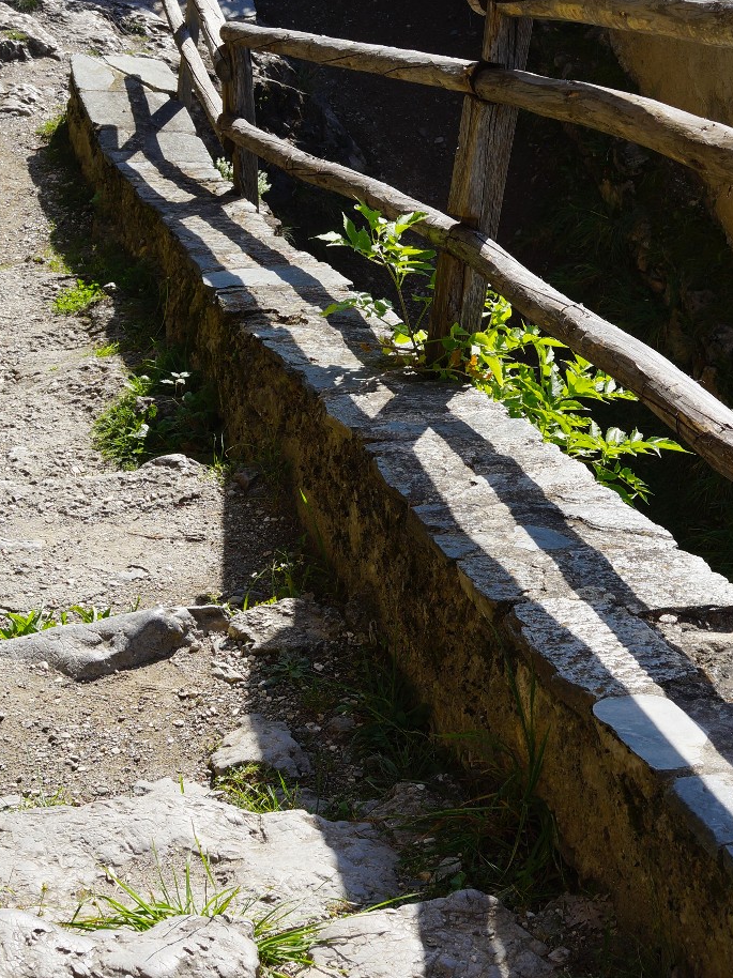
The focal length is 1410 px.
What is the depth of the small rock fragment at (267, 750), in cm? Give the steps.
Opposite edges: (209, 758), (311, 765)
True span ≈ 20.8 cm
Apparent span = sqrt((311 - 209)^2 + (765 - 758)^2) = 102 px
Depth = focal length * true span / apparent span = 1410 * 20.8 / 102 = 287.5 cm
